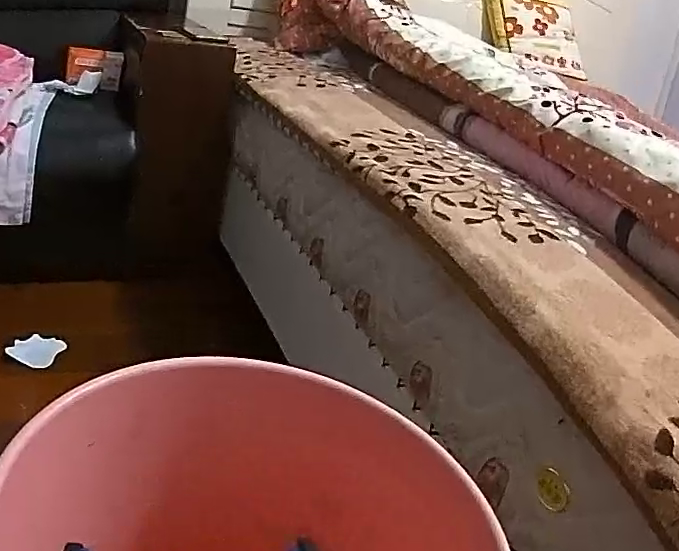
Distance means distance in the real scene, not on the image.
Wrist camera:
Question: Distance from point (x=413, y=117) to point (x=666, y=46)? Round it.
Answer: About 211 centimeters, straight-line.

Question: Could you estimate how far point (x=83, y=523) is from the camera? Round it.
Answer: Its depth is about 26 centimeters.

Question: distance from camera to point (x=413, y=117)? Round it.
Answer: Somewhere near 109 centimeters.

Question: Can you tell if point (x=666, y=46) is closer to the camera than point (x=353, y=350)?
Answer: no

